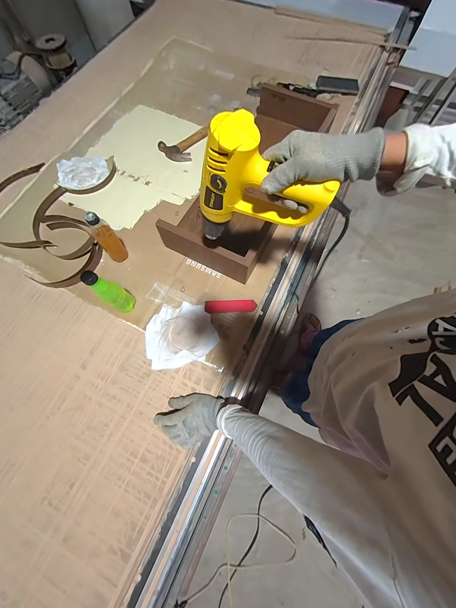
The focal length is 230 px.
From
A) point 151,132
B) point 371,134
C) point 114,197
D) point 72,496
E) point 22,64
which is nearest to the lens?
point 371,134

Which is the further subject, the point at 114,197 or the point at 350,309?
the point at 350,309

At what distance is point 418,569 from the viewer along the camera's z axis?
0.493ft

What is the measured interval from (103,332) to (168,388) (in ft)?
0.807

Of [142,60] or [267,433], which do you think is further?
[142,60]

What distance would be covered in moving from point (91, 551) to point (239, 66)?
176.2 centimetres

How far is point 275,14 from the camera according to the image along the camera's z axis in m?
1.147

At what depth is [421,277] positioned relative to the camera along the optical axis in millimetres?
1424

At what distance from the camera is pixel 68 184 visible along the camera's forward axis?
0.800 m

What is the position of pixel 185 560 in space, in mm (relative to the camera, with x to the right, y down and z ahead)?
(-108, 642, 571)

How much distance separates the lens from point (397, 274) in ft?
4.704

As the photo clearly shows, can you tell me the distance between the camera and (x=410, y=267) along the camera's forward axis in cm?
144.3

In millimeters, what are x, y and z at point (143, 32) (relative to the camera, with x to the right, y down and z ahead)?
(-408, -1301, 1095)

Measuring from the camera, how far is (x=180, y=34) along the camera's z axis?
3.603 feet

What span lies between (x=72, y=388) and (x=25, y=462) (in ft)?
0.604

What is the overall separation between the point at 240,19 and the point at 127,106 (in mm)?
774

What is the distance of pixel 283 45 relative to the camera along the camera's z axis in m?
1.131

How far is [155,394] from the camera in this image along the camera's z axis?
0.593 metres

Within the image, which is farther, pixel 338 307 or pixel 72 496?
pixel 338 307

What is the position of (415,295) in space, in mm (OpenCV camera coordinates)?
(1111, -51, 1351)

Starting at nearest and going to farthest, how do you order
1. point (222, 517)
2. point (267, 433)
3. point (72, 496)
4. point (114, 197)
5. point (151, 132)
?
point (267, 433)
point (72, 496)
point (114, 197)
point (151, 132)
point (222, 517)

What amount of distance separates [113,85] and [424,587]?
5.395 feet

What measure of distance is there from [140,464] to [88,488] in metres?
0.124
